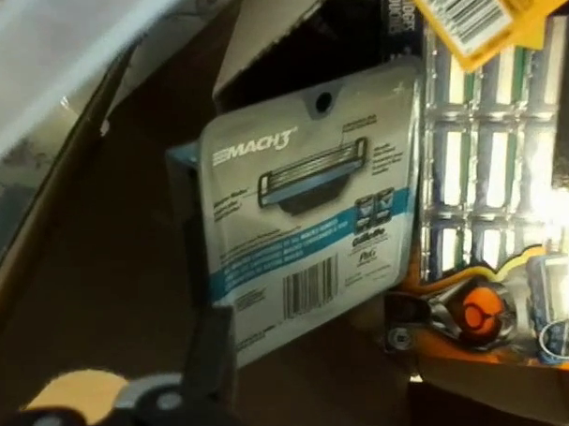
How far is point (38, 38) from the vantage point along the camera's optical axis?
0.075 meters

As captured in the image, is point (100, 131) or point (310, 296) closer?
point (310, 296)

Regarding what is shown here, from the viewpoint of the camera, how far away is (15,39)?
0.075 m

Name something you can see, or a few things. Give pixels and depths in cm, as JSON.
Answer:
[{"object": "razor pack", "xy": [516, 183], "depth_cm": 28.5}, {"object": "white box", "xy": [310, 200], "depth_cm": 26.7}]

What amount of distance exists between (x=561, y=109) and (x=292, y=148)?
0.107 meters

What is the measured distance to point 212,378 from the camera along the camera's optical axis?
0.408ft

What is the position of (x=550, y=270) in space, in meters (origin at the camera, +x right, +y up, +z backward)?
(0.116, -0.025, -0.296)

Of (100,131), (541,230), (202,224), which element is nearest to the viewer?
(202,224)

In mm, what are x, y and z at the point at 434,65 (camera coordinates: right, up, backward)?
(59, 58, -271)

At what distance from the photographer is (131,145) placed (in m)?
0.378

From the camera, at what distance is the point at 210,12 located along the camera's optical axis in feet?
1.129

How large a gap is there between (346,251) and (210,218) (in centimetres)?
7.1

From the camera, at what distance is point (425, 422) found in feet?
1.364

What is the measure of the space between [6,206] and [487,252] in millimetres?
278

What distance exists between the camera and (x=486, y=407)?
0.402 m

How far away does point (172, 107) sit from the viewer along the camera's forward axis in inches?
14.41

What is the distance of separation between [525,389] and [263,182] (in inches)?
8.30

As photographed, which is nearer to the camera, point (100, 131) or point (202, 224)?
point (202, 224)
